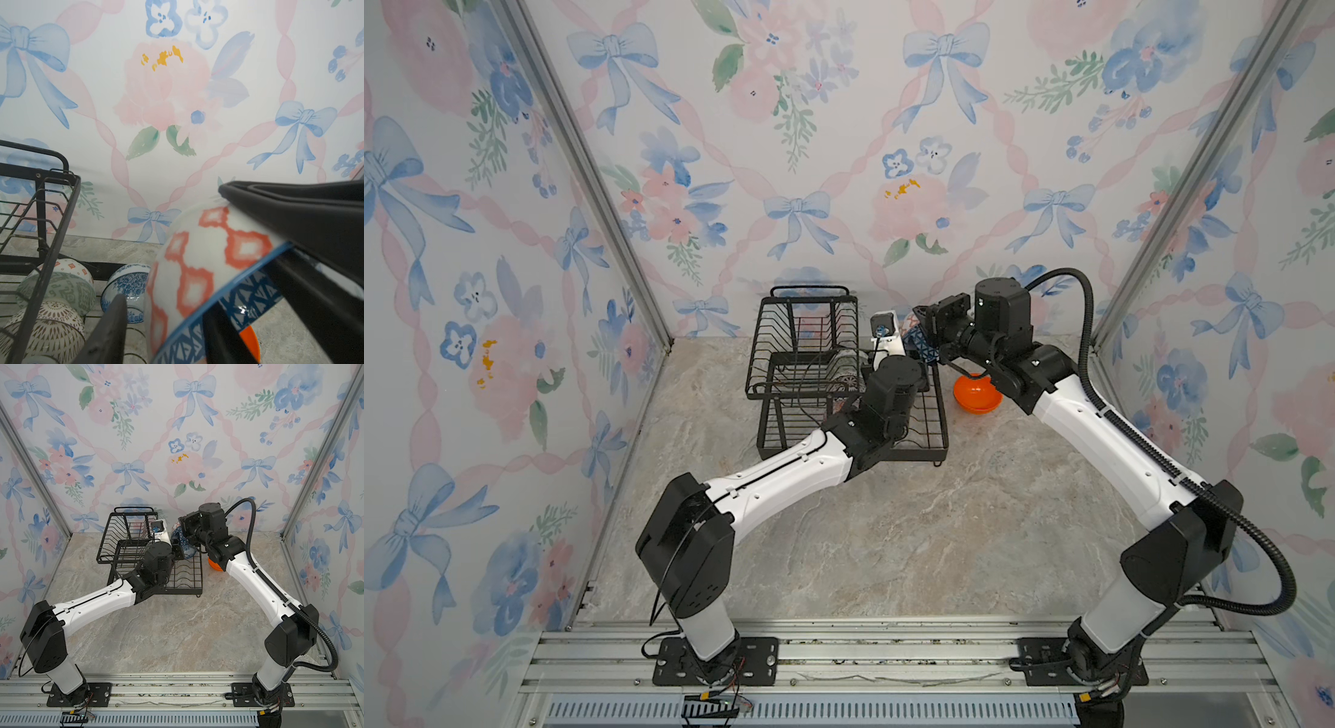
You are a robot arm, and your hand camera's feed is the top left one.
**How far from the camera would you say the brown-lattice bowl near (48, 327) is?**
Roughly 23.4 centimeters from the viewpoint.

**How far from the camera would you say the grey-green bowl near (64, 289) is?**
Roughly 28.5 centimeters from the viewpoint.

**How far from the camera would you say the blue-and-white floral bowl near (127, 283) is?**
Roughly 38.8 centimeters from the viewpoint.

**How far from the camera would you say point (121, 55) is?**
Roughly 34.8 centimeters from the viewpoint.

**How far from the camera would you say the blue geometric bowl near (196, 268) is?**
Roughly 7.7 centimeters from the viewpoint.

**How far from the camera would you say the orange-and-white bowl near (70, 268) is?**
Roughly 29.8 centimeters from the viewpoint.

